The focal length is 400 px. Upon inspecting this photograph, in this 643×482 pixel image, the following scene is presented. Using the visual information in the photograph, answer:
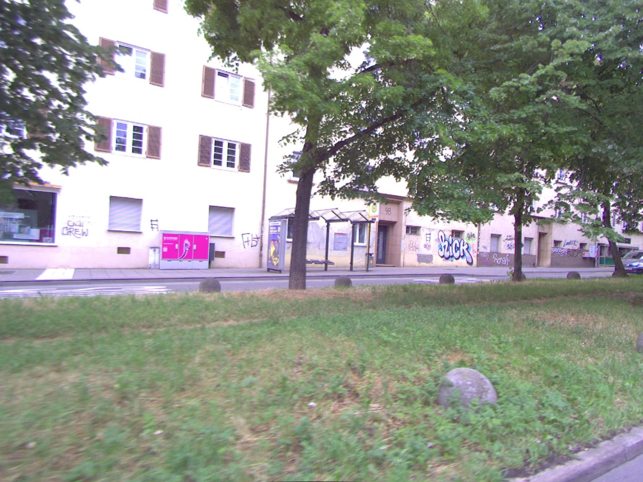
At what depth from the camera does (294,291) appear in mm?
7493

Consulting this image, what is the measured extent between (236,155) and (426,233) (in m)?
13.0

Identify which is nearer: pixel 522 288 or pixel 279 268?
pixel 522 288

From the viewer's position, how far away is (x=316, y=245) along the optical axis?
68.5 feet

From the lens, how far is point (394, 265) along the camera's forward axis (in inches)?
938

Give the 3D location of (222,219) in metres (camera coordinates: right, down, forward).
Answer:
(-4.63, -0.96, 18.58)

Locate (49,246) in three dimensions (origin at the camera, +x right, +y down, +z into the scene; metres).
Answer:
(-10.28, 0.21, 14.86)

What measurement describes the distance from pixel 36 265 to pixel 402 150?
42.3ft

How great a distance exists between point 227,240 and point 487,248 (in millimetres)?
19154

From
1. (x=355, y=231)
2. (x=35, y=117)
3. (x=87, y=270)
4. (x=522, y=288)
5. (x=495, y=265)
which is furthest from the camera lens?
(x=495, y=265)

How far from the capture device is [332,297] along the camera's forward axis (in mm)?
7026

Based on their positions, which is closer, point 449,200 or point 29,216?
point 449,200

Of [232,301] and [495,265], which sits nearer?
[232,301]

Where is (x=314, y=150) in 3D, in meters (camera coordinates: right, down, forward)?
(-0.15, -1.89, 8.58)

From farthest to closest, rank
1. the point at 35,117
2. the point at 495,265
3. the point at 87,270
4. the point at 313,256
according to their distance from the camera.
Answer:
the point at 495,265 → the point at 313,256 → the point at 87,270 → the point at 35,117

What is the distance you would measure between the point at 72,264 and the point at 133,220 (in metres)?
2.92

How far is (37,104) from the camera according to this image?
4643 mm

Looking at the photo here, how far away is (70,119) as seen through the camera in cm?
518

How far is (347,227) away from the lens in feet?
71.8

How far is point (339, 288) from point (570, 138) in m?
5.01

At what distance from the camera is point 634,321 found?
21.6 feet

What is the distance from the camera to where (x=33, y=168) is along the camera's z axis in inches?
230

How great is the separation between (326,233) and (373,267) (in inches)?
145
